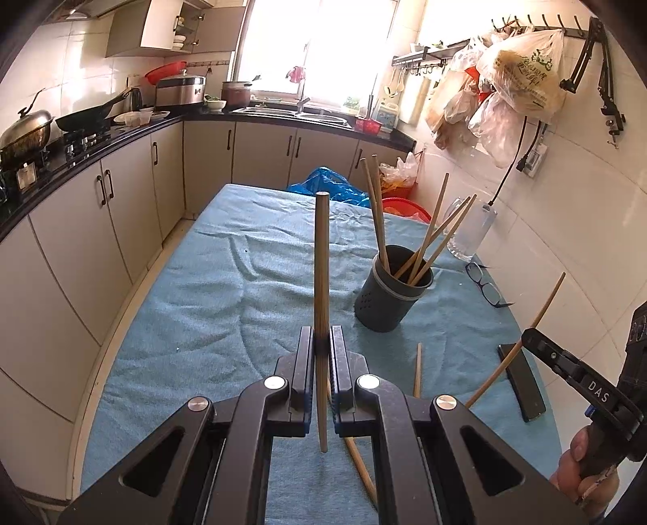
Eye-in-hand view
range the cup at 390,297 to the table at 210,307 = 233 mm.
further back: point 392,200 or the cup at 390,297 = Point 392,200.
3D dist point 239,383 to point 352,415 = 217 mm.
